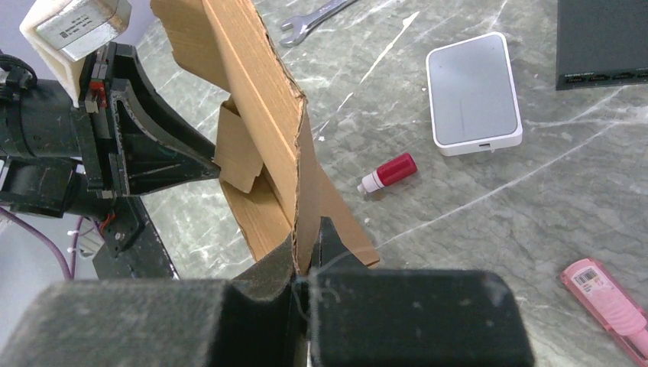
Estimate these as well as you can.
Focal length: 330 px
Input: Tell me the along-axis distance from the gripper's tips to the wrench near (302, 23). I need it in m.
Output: 0.362 meters
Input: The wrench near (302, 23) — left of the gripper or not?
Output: Yep
